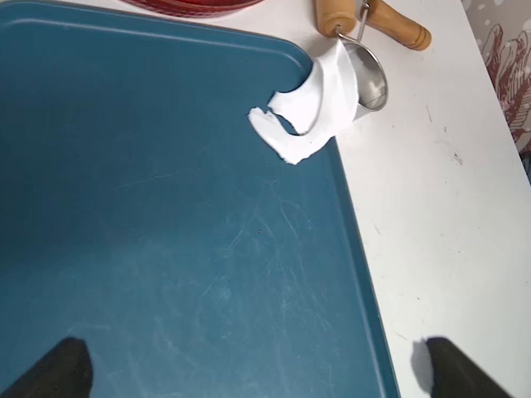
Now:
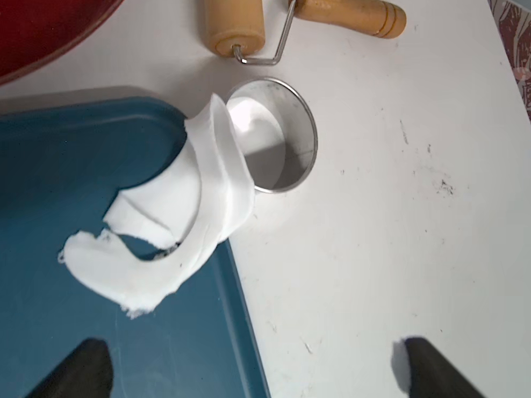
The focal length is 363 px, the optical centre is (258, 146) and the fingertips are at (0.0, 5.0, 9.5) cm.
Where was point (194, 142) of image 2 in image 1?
[324, 68]
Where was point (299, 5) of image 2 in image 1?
[370, 12]
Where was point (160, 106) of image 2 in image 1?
[296, 50]
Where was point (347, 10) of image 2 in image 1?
[398, 22]
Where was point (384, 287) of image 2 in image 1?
[420, 209]
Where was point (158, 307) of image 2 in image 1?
[298, 163]
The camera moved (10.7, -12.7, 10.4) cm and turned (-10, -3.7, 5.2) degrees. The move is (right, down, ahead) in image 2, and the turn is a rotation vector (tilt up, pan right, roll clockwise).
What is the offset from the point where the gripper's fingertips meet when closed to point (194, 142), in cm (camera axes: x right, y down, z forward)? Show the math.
In image 1: (324, 68)
Lens distortion: small
Without the rotation = (324, 68) rotated by (10, 3.7, -5.2) degrees = (342, -11)
Parallax in y = -11 − 142 = -153 px
Pixels from centre = -11 − 146 = -157 px
Depth = (focal length × move down − pixels from centre × move ahead) / parallax = (363 × (-12.7) − (-157) × 10.4) / (-153) = (-4610.1 − (-1632.8)) / (-153) = -2977.3 / (-153) = 19.5 cm
Right of the camera = (x − centre x) × depth / focal length = (194 − 258) × 19.5 / 363 = -3.4 cm
Down from the camera = (y − centre y) × depth / focal length = (142 − 146) × 19.5 / 363 = -0.2 cm
Offset = (right, down, depth) − fingertips = (-3.4, -0.2, 19.5) − (0.0, 5.0, 9.5) = (-3.4, -5.2, 10.0) cm
Between the fingers? no
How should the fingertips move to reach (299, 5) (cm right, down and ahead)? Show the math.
In image 1: (370, 12)
Lens distortion: small
Without the rotation = (370, 12) rotated by (10, 3.7, -5.2) degrees = (390, -82)
Parallax in x = 390 − 299 = 91 px
Pixels from centre = 390 − 258 = 132 px
Depth = (focal length × move right − pixels from centre × move ahead) / parallax = (363 × 10.7 − 132 × 10.4) / 91 = (3884.1 − 1372.8) / 91 = 2511.3 / 91 = 27.6 cm
Right of the camera ≈ 3.1 cm
Down from the camera ≈ -10.1 cm
Offset = (right, down, depth) − fingertips = (3.1, -10.1, 27.6) − (0.0, 5.0, 9.5) = (3.1, -15.1, 18.1) cm
Between the fingers? no
